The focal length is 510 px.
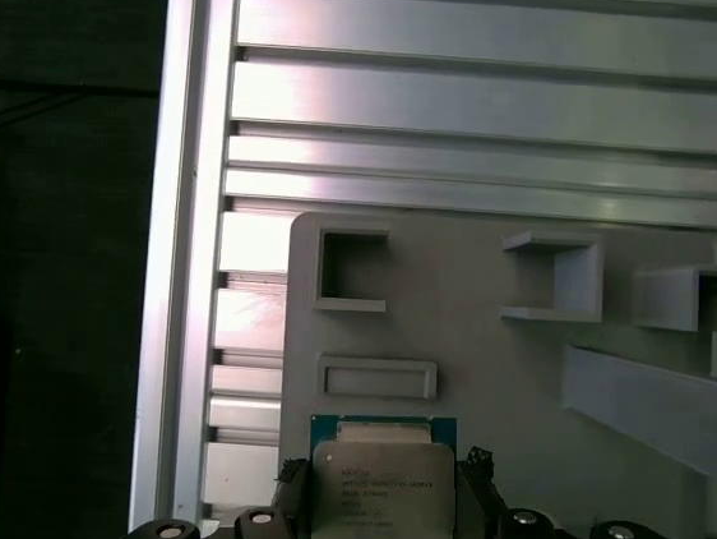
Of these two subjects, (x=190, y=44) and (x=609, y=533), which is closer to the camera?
(x=609, y=533)

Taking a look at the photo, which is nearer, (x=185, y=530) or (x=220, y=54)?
(x=185, y=530)

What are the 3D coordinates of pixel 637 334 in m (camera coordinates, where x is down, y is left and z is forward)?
(0.033, -0.143, 0.258)

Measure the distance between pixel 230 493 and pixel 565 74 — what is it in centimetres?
28.2

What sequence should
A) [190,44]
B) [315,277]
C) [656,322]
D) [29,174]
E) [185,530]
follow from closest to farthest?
[185,530] → [315,277] → [656,322] → [190,44] → [29,174]

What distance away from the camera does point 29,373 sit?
3.540 ft

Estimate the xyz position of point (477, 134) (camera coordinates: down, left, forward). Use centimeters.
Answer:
(-7.1, -6.3, 26.7)

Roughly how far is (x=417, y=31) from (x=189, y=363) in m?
0.211

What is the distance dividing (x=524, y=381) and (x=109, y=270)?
104.6cm

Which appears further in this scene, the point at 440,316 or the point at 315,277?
the point at 440,316

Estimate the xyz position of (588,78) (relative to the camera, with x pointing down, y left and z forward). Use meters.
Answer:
(-0.102, -0.123, 0.271)

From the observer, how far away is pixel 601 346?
258 millimetres

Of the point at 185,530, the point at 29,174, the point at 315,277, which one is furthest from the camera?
the point at 29,174

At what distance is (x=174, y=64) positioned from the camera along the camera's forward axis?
0.264 m

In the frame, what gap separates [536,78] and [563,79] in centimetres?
1.5

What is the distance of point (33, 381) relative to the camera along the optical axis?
3.538 feet

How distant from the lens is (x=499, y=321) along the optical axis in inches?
10.10

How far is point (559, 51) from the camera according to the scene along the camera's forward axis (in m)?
0.269

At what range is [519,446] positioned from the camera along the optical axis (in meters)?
0.254

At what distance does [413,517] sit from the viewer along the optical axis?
0.487 feet

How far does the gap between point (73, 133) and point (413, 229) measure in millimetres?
1110

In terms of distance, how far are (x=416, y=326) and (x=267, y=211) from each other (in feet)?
0.321

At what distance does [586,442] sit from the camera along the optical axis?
255 millimetres
